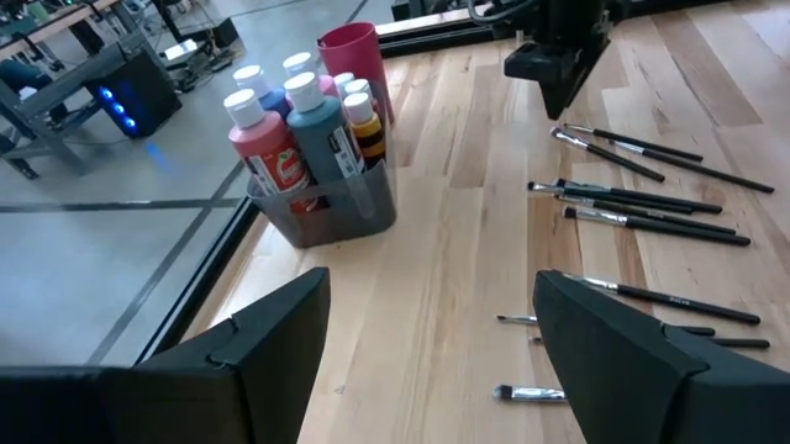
Where would you grab the dark handle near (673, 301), its left or right side, to pull it in toward the middle of the image?
[1] right
[2] left
[2]

Would the dark handle have to move rightward in the picture to reach its centre?
[1] no
[2] yes
[1]

Scanning upward from the bottom edge of the image, which of the white cap near (242, 105) or the dark handle do you hit last?
[1] the white cap
[2] the dark handle
[1]

Suppose the photo fades out column by column, beginning on the right. Is the white cap near (242, 105) gone before the middle of the picture?
[1] no
[2] yes
[1]

